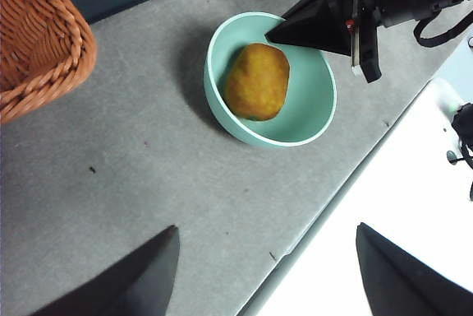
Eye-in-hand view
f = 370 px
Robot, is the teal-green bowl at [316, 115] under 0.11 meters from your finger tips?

no

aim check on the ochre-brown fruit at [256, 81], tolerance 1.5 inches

yes

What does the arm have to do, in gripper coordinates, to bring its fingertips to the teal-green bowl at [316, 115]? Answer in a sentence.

The gripper should go 4.2 centimeters right, 2.2 centimeters down and 21.7 centimeters forward.

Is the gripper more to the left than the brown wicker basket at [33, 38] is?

no

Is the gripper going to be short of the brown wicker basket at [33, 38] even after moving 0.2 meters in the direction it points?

no

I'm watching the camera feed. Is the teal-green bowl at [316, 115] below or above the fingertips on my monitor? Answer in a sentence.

In the photo, the teal-green bowl at [316, 115] is above the fingertips.

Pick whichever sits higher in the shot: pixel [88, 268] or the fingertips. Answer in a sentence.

In the shot, the fingertips appear higher than pixel [88, 268].

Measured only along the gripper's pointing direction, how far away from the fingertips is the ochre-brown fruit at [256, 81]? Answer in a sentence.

Depth-wise, along the approach, the ochre-brown fruit at [256, 81] lies in front of the fingers by 20.7 centimeters.

